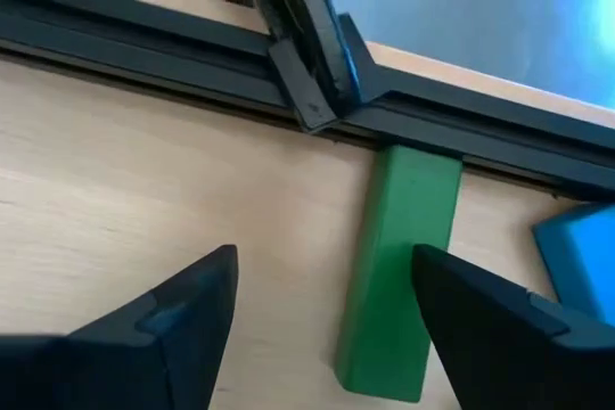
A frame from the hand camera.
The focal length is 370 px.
For alignment with the green block at (394, 270), would you move the gripper left or right?
Answer: right
